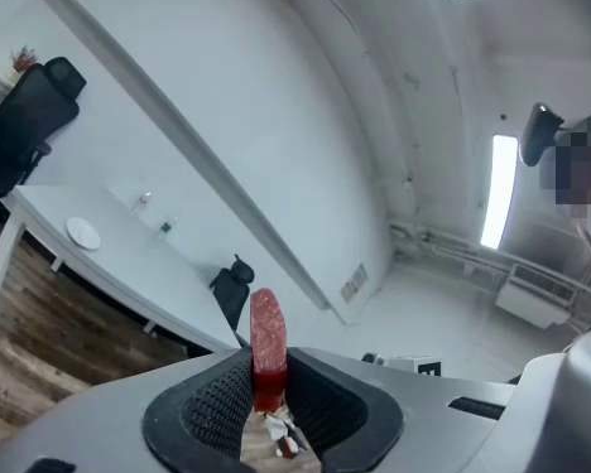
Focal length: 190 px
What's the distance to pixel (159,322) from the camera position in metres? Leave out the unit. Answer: 0.50
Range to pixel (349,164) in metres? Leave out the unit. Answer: 2.14
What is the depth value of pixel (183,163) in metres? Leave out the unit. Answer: 1.27
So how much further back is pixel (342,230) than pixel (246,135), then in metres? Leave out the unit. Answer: 0.93
